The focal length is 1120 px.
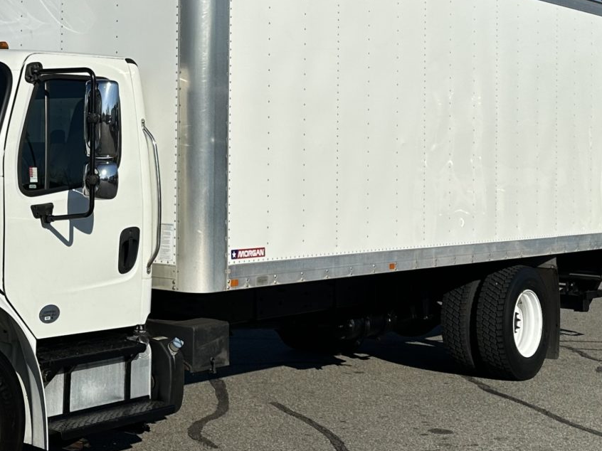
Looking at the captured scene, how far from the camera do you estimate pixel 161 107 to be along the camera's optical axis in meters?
6.43

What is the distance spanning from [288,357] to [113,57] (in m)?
5.02

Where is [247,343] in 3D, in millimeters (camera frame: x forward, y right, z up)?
(11499, -551, -1184)

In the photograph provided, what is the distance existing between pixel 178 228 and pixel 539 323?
185 inches

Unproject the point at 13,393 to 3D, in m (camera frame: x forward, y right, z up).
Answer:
(5.39, -1.39, -0.82)

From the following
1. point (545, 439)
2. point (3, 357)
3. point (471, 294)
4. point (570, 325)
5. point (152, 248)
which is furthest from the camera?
point (570, 325)

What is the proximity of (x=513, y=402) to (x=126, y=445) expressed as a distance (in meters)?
3.34

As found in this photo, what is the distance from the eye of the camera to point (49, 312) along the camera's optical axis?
229 inches

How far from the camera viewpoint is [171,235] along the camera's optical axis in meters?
6.45

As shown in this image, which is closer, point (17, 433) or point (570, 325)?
point (17, 433)

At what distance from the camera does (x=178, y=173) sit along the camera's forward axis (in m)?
6.39

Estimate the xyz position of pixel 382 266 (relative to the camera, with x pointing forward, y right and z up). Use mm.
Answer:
(8033, 555, -277)

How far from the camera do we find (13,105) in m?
5.56

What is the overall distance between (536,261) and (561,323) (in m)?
3.02

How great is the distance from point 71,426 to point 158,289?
116 cm

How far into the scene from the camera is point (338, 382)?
31.3 ft

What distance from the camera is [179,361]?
6460 millimetres

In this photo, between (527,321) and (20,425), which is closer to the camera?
(20,425)

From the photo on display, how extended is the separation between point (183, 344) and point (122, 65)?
166 centimetres

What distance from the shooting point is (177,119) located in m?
6.38

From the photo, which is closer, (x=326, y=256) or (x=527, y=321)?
(x=326, y=256)

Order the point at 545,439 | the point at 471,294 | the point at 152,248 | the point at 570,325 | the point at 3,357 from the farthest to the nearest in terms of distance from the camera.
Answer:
the point at 570,325 > the point at 471,294 > the point at 545,439 > the point at 152,248 > the point at 3,357

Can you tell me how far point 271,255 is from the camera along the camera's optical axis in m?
6.92
